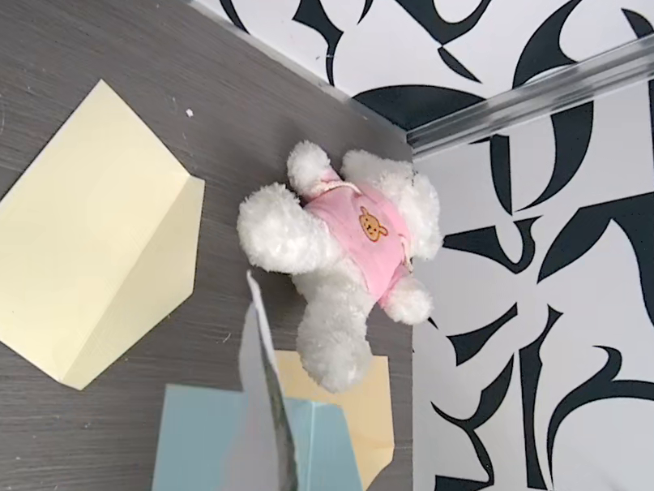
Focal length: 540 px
Report the longest visible dimension of the paper at pixel (x=73, y=268).
[A] 45 mm
[B] 129 mm
[C] 76 mm
[D] 219 mm
-> [D]
From where this photo was taken, how far away is the paper at pixel (x=73, y=268)?
[A] 290 mm
[B] 193 mm
[C] 435 mm
[D] 129 mm
-> [C]
